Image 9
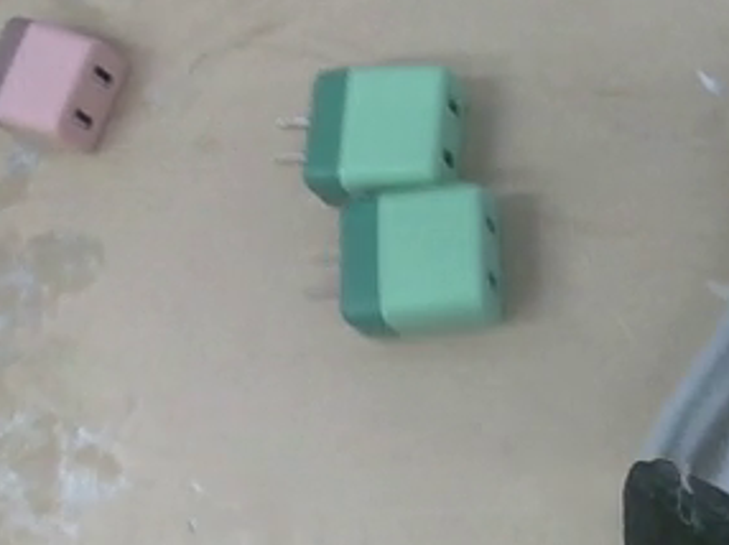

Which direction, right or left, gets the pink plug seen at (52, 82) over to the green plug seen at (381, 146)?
right
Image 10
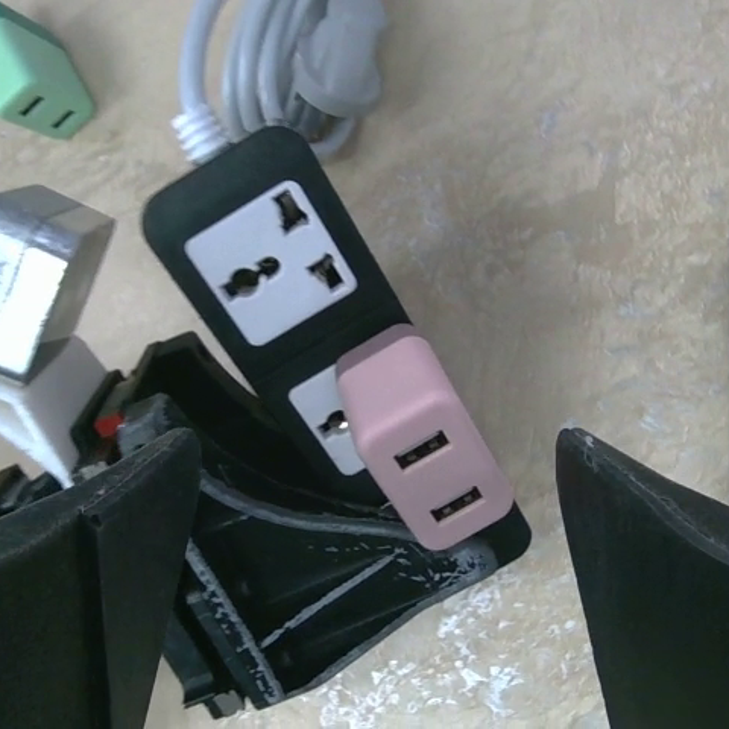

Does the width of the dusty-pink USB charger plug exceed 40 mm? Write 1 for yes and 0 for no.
0
